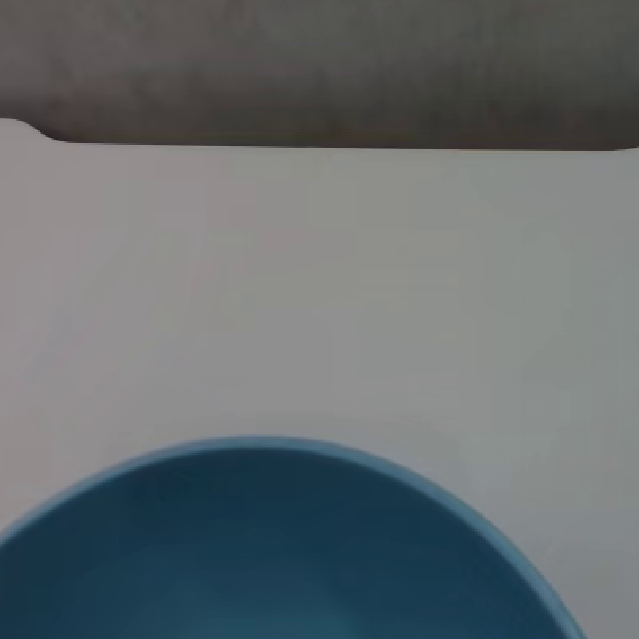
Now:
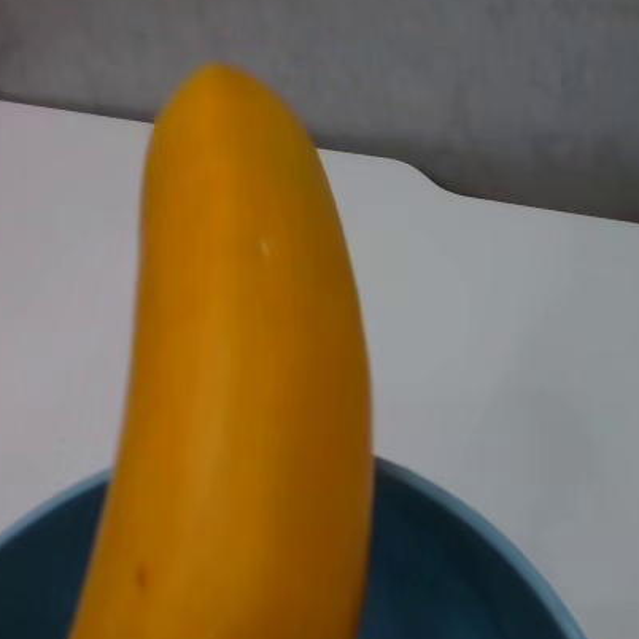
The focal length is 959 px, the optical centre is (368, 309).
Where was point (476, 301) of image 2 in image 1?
[75, 235]
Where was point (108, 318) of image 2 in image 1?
out of view
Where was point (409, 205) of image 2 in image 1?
[17, 159]
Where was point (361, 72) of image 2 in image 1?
out of view
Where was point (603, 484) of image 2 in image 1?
[175, 373]
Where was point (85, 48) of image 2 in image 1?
out of view
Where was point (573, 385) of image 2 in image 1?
[158, 294]
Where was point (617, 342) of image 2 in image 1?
[201, 251]
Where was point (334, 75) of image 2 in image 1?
out of view
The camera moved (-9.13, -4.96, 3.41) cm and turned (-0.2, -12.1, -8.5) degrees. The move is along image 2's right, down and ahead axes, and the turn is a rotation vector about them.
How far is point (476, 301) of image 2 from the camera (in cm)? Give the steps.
Same point in image 1: (75, 235)
Lens distortion: small
Corrected for the turn = (75, 235) rotated by (0.2, 12.1, 8.5) degrees = (299, 208)
Disparity in x = 299 - 476 = -177 px
Pixels from centre = 299 - 368 = -69 px
Depth = (focal length * move right - pixels from centre * move ahead) / disparity = (959 * (-9.13) - (-69) * 3.41) / (-177) = (-8755.67 - (-235.29)) / (-177) = -8520.38 / (-177) = 48.1 cm
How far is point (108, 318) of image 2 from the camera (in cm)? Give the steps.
Same point in image 1: out of view, so can't triangulate
Estimated depth ~ 53.4 cm
